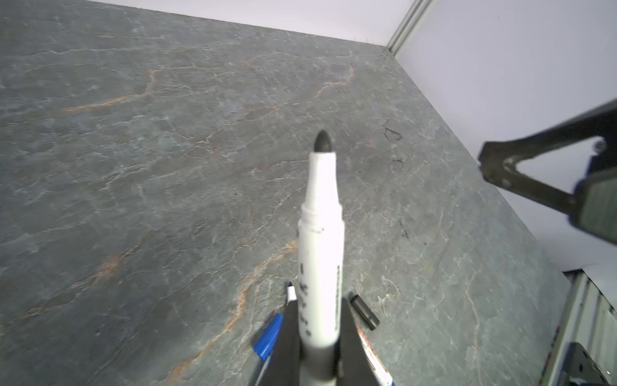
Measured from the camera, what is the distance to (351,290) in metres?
0.256

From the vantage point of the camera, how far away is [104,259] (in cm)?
18.4

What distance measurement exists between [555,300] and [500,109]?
15.77 inches

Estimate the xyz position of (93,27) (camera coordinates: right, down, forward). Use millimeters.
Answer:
(-290, -200, 286)

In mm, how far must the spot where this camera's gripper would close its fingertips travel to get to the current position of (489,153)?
119

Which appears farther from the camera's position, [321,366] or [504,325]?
[504,325]

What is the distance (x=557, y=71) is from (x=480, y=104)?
13.7 centimetres

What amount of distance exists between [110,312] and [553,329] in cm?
60.5

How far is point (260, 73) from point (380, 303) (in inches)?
14.75

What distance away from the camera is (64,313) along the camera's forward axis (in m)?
0.161

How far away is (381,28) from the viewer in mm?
622

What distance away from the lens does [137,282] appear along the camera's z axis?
0.607 feet

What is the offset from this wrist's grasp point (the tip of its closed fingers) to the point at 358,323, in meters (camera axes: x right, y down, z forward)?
(0.052, 0.087, 0.147)

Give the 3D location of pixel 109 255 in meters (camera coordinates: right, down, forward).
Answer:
(-0.175, 0.053, 0.186)

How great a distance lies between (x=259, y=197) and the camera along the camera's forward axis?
26.5 centimetres

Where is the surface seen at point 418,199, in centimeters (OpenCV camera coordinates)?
(18.3, 1.6, 37.8)

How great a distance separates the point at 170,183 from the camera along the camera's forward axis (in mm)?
232

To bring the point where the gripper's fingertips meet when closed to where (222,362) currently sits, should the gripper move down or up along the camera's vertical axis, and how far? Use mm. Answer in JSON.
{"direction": "down", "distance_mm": 84}

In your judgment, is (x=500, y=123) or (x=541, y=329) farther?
(x=500, y=123)

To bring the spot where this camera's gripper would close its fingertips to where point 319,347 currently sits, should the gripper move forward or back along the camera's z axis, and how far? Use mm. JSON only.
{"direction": "back", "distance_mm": 28}

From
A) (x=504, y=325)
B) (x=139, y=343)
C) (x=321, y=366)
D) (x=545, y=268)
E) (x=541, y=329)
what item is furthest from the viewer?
(x=545, y=268)

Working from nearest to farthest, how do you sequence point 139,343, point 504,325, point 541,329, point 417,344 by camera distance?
point 139,343
point 417,344
point 504,325
point 541,329

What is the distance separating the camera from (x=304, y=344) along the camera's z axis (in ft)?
0.223

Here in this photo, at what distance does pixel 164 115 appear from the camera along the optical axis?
0.267 meters

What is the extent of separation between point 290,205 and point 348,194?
0.094 metres

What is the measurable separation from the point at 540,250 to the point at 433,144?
0.993ft

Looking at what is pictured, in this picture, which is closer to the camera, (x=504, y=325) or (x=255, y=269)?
(x=255, y=269)
